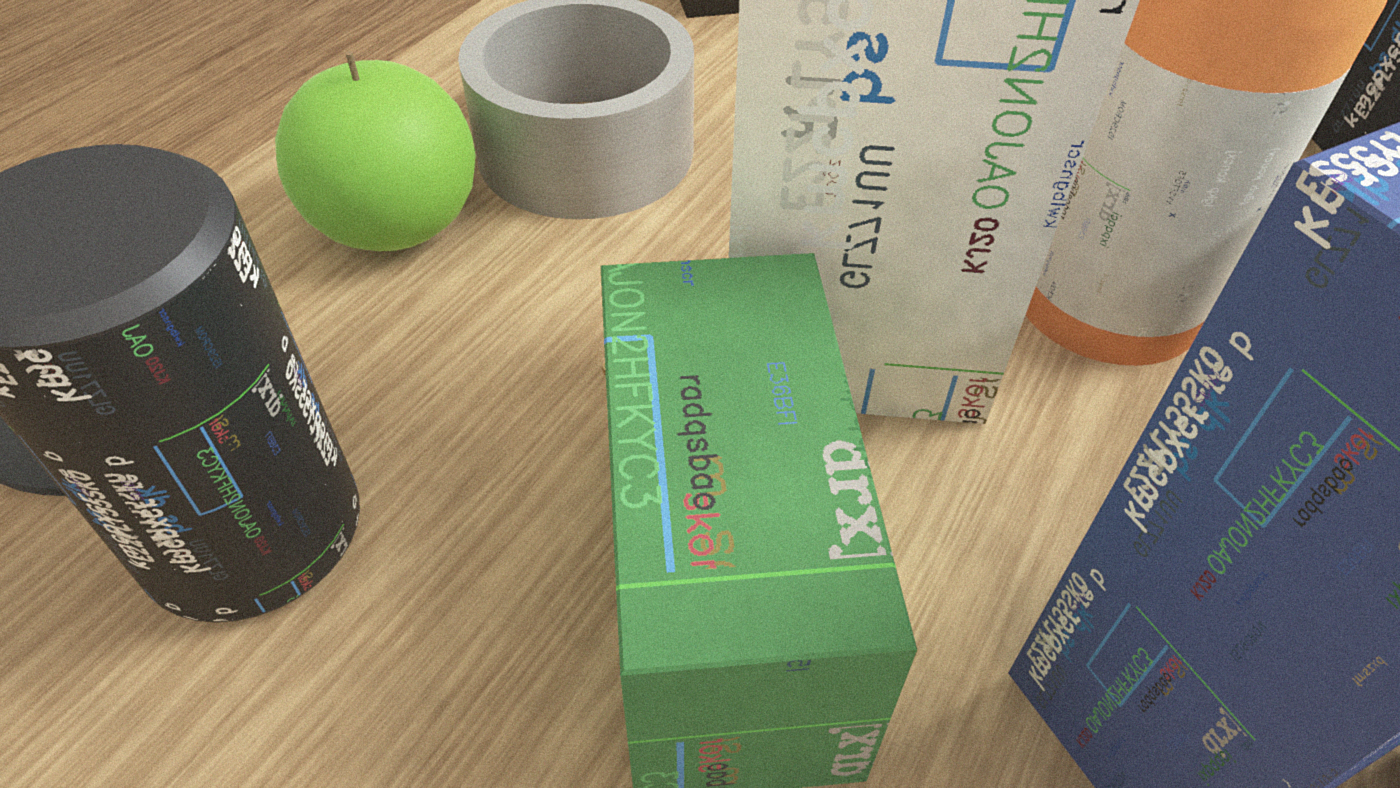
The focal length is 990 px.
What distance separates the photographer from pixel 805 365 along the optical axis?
0.25 meters

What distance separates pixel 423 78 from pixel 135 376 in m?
0.19

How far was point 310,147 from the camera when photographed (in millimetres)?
346

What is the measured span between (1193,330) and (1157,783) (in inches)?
6.98

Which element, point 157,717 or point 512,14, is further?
point 512,14

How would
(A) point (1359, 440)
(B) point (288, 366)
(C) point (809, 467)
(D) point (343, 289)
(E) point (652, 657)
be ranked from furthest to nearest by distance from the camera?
(D) point (343, 289) → (B) point (288, 366) → (C) point (809, 467) → (E) point (652, 657) → (A) point (1359, 440)

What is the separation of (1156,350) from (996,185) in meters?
0.13

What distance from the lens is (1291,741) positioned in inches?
7.46

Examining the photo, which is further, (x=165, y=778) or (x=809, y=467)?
(x=165, y=778)

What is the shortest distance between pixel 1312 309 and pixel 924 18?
116 mm

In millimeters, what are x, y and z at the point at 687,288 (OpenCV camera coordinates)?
(-3, -29, 270)

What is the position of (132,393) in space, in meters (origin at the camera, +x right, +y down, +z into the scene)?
(-0.122, 0.000, 0.213)

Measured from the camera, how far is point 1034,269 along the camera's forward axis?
28.5cm

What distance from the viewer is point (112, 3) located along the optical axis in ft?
7.41

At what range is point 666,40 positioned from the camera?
412 millimetres

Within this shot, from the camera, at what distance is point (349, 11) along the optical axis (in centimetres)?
224.7

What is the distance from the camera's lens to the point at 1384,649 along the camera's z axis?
0.536 feet
